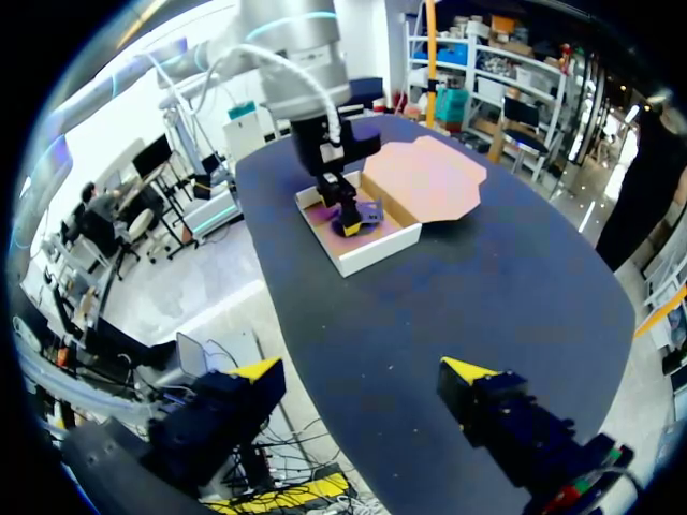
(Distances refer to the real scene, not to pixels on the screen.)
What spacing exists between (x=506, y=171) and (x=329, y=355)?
680mm

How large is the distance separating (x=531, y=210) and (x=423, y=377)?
1.548 ft

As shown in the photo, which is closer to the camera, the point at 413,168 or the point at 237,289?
the point at 413,168

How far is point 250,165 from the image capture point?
24.24 inches

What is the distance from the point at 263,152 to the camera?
26.10 inches

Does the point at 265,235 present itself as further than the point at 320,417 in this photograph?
Yes

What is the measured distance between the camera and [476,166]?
1.150ft

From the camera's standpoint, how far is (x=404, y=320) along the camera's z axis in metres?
0.29

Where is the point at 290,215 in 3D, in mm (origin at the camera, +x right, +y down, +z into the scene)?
(-141, -124, 434)

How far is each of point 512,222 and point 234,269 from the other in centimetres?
151.2

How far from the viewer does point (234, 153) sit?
7.500ft

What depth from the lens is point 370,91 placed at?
116.7 centimetres

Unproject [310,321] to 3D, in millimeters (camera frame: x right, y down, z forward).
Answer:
(-67, 63, 301)

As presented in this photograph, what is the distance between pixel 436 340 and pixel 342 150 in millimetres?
269

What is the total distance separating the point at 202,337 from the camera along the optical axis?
1.06 m

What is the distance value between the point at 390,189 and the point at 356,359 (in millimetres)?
295

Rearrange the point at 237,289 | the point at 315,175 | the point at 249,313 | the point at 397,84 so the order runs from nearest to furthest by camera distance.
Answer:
the point at 315,175, the point at 249,313, the point at 237,289, the point at 397,84

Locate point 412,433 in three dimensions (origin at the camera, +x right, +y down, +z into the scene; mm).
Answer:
(62, 183, 208)

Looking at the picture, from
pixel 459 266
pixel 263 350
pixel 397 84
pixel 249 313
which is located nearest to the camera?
pixel 459 266

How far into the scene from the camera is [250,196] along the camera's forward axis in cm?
49.7

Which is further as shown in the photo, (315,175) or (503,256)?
(503,256)

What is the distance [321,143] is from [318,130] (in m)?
0.02

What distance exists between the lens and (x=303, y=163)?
0.839 ft
